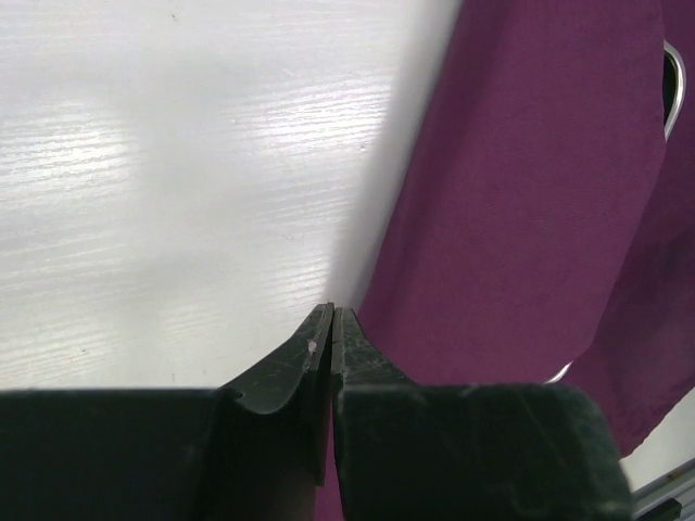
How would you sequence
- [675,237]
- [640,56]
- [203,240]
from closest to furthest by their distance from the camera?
[203,240] → [640,56] → [675,237]

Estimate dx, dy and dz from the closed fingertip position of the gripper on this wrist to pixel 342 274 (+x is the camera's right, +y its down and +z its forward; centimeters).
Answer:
(0.1, -1.2, 11.0)

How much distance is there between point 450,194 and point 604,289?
0.151 m

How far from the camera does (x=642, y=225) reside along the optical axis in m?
0.361

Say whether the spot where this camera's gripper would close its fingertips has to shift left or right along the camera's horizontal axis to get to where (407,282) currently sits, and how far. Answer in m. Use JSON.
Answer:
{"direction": "right", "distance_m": 0.037}

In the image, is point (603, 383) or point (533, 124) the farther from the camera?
point (603, 383)

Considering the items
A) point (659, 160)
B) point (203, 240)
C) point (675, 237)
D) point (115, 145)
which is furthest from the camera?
point (675, 237)

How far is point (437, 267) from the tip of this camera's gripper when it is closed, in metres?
0.102

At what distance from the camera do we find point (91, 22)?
18.0 cm

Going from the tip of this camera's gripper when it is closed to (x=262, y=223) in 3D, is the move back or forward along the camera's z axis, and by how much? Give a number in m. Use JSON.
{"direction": "forward", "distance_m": 0.082}

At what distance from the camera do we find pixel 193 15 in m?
0.194

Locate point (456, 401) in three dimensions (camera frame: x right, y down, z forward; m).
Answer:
(0.008, 0.011, 0.033)

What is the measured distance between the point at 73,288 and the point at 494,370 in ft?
0.794

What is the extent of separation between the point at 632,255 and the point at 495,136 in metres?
0.229

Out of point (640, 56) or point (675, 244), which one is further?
point (675, 244)

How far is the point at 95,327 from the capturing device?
0.213m

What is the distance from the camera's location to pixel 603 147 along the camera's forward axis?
0.258m

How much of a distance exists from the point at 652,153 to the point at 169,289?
0.309 m

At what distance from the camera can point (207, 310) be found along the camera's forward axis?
0.765 feet

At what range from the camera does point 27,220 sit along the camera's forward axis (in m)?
0.189

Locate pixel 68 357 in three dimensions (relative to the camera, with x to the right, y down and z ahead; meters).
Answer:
(-0.142, 0.046, 0.211)

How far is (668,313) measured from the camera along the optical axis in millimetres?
412

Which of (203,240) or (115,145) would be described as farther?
(203,240)

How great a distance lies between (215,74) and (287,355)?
0.537 feet

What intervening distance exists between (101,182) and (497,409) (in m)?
0.214

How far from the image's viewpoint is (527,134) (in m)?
0.233

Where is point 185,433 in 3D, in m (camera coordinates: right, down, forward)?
(-0.012, 0.013, 0.032)
